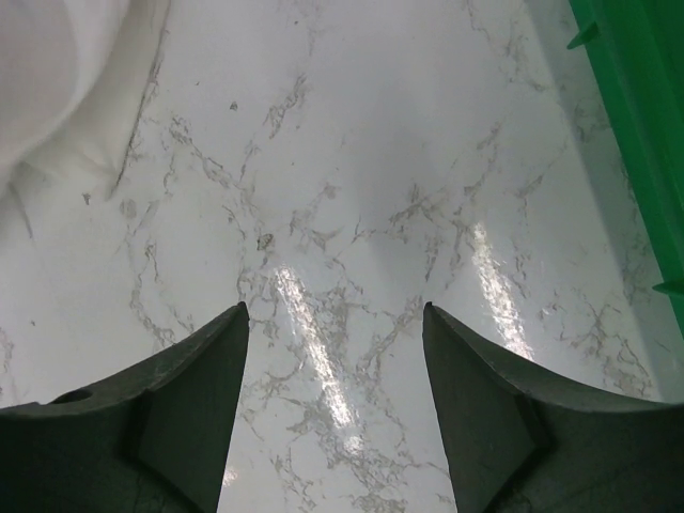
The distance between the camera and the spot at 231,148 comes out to 0.250 m.
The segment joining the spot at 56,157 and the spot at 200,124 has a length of 0.108 m.
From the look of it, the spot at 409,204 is 0.232 m from the camera.
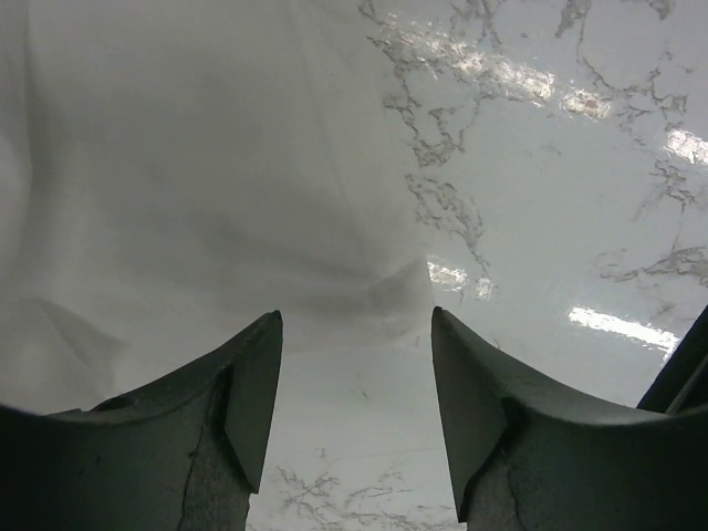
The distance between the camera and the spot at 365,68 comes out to 0.142 m.
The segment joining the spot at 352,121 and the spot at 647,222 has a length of 0.121 m.
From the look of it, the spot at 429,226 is 0.163 m from the camera.
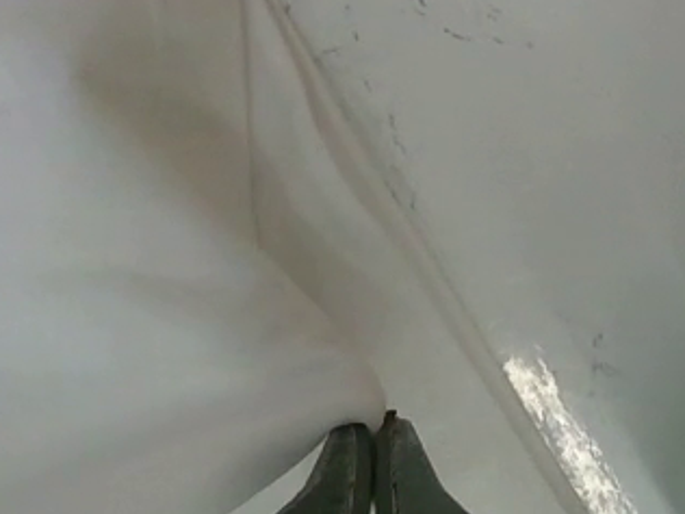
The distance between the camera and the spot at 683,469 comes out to 0.171 m.
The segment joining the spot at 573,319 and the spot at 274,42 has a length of 0.083 m.
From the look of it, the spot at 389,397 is 0.175 m from the camera.
